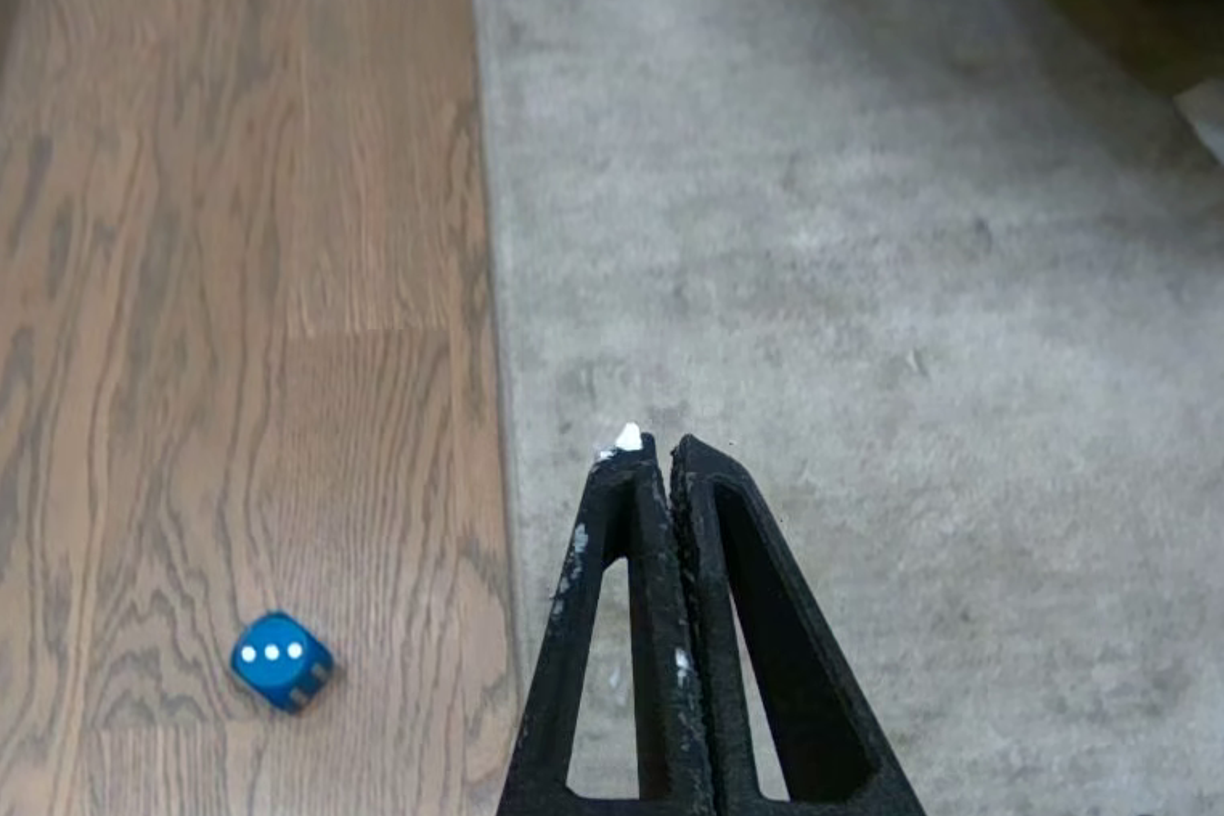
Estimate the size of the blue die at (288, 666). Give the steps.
True span ≈ 5.9 cm
Opposite edges: (246, 633), (318, 689)
Apparent span = sqrt((318 - 246)^2 + (689 - 633)^2) = 91 px
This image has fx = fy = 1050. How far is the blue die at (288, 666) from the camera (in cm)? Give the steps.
Depth = focal length * true span / apparent span = 1050 * 5.9 / 91 = 68.1 cm
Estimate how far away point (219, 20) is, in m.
0.95
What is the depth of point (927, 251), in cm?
82.6
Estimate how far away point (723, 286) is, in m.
0.82
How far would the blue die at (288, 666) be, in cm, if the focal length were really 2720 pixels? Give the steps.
Depth = focal length * true span / apparent span = 2720 * 5.9 / 91 = 176.4 cm
